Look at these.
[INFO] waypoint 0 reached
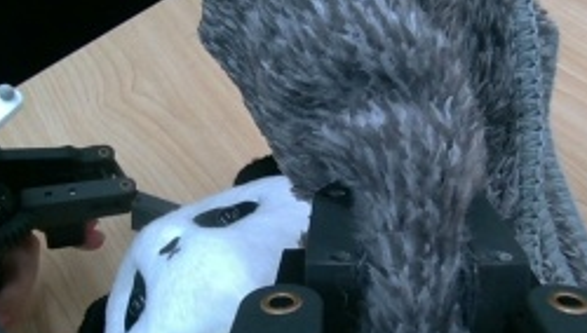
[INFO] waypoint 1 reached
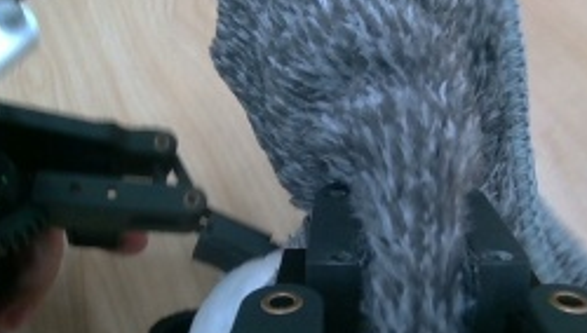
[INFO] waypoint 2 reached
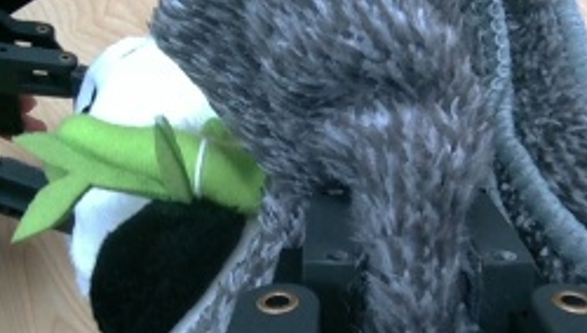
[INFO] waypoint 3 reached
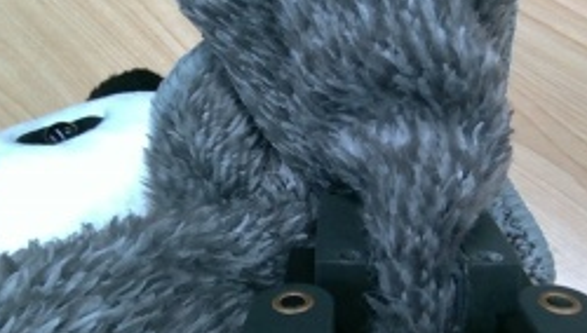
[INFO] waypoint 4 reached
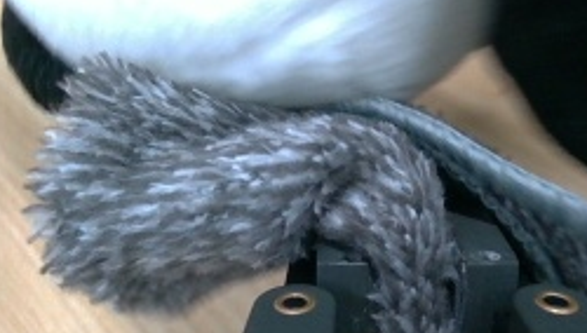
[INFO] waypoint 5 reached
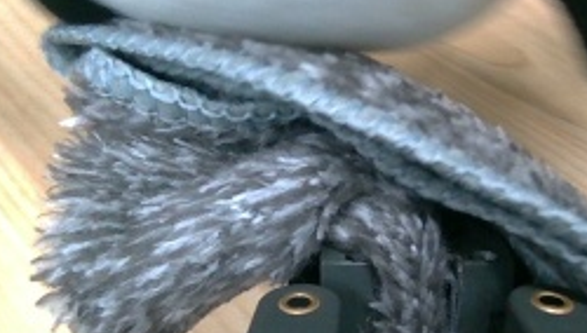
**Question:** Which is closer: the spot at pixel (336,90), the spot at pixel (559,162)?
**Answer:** The spot at pixel (336,90)

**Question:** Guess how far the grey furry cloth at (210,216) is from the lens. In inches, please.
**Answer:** Approximately 3.3 inches

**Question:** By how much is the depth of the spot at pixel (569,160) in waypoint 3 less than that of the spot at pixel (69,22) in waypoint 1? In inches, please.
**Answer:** 5.8 inches

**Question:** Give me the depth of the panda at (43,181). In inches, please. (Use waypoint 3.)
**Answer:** Approximately 6.2 inches

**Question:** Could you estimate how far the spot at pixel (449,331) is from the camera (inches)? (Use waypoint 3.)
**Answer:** Approximately 2.9 inches

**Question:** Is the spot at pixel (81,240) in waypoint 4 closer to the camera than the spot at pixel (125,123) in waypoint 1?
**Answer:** Yes

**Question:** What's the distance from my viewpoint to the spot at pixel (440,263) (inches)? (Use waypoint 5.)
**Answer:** Approximately 3.1 inches

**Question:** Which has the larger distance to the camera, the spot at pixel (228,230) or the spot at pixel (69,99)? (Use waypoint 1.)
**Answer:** The spot at pixel (69,99)

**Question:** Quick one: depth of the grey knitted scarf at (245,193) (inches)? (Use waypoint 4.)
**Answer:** Approximately 3.3 inches

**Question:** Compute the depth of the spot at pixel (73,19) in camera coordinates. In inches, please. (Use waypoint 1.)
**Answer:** Approximately 14.1 inches

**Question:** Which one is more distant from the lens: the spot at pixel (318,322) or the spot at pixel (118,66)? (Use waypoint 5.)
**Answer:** The spot at pixel (118,66)

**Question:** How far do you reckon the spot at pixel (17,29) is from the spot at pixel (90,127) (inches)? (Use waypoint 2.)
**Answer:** Approximately 5.4 inches

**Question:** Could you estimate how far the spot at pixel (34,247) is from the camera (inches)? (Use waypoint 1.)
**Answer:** Approximately 6.9 inches

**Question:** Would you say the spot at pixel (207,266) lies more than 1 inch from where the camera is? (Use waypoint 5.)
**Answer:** Yes

